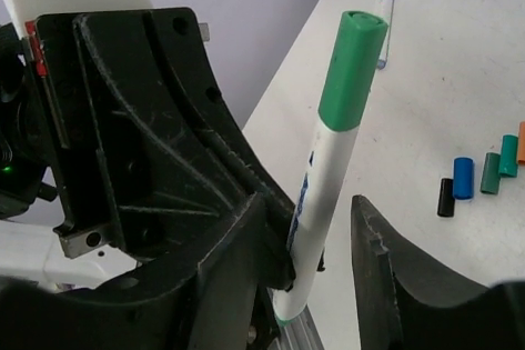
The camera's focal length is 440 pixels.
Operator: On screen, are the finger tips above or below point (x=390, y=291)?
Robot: The finger tips appear above point (x=390, y=291) in the picture.
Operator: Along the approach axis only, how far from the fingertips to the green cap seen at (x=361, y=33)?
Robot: Looks like 8 millimetres.
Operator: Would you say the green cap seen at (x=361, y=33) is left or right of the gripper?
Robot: right
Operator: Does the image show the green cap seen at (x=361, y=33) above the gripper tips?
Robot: Yes.
